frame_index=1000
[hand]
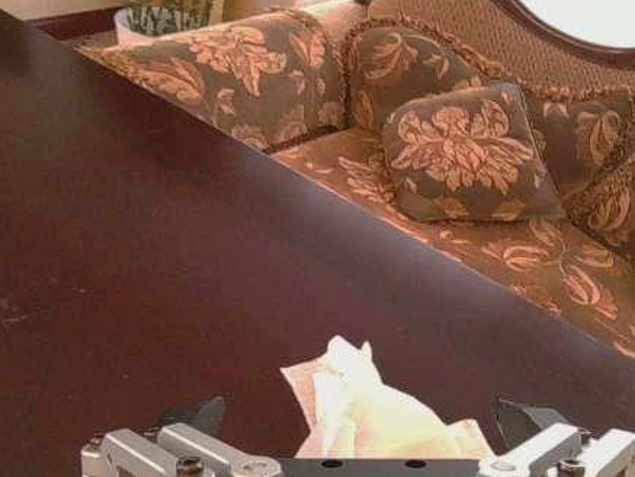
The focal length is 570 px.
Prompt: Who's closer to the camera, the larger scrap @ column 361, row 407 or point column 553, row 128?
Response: The larger scrap @ column 361, row 407.

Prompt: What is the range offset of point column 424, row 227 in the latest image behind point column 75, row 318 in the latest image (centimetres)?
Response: 85.7 cm.

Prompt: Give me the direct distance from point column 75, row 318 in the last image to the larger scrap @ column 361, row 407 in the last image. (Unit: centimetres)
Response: 16.1 cm.

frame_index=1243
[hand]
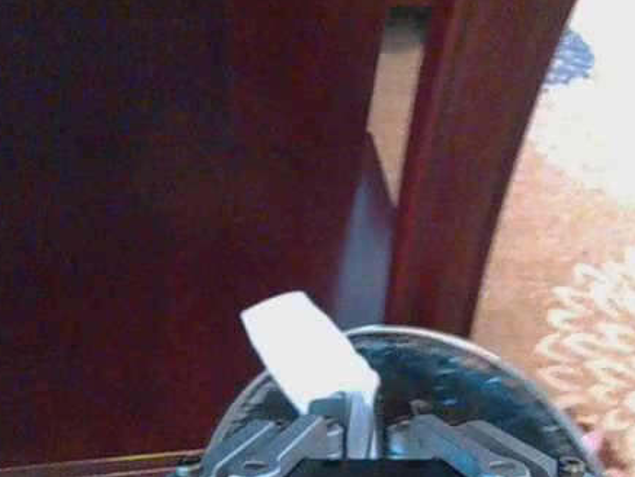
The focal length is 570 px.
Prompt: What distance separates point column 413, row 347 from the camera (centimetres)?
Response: 37.8 cm.

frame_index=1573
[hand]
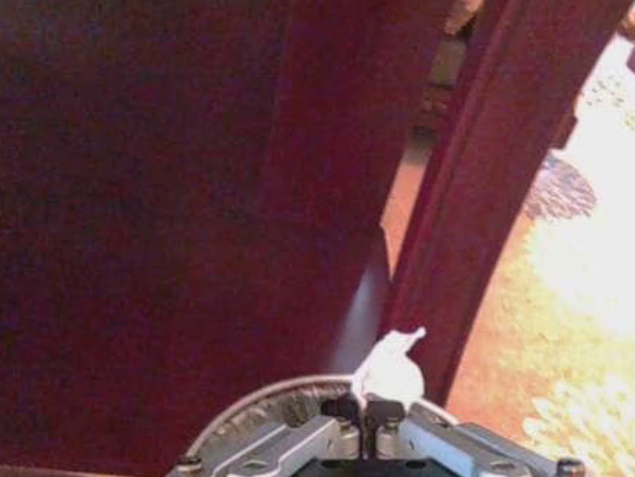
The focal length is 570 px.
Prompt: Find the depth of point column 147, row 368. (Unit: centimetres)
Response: 62.5 cm.

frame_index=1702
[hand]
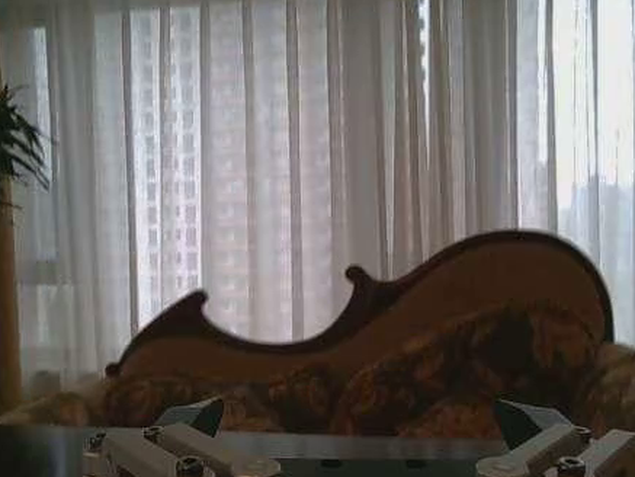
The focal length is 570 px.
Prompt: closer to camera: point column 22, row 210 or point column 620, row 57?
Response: Point column 620, row 57.

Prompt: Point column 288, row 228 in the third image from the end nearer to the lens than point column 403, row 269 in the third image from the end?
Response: No.

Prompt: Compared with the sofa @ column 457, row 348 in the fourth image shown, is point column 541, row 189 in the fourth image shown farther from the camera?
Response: Yes.

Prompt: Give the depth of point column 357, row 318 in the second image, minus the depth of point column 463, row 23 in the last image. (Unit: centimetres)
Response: -186.0 cm.

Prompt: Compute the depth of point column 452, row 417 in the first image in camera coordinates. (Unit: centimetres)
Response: 29.6 cm.

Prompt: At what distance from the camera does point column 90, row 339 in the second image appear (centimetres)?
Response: 58.2 cm.

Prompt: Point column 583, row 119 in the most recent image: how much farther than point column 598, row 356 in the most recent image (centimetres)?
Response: 80.5 cm.

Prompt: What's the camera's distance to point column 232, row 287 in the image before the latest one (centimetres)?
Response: 74.1 cm.

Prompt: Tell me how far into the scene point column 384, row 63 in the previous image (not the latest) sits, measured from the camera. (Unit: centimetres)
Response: 71.0 cm.

